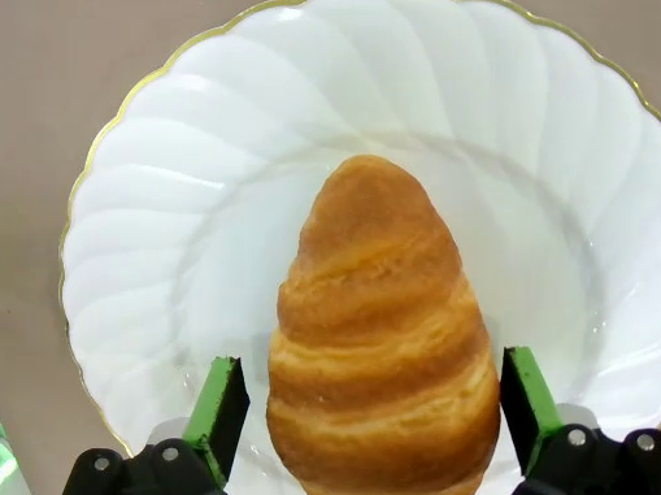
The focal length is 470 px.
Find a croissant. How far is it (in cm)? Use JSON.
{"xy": [381, 343], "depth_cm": 10.6}
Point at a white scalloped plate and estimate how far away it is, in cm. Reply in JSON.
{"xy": [557, 150], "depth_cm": 11.5}
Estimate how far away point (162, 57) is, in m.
0.12
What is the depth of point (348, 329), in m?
0.11
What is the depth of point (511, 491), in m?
0.16
